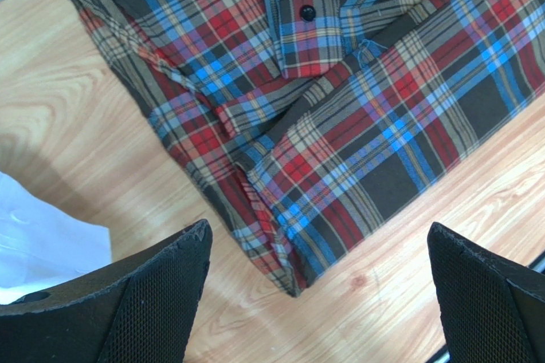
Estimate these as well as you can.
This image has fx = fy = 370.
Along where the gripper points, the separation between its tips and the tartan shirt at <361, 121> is 16.2 cm.
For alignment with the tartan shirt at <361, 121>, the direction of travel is right.
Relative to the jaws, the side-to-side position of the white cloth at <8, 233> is 15.9 cm to the left.
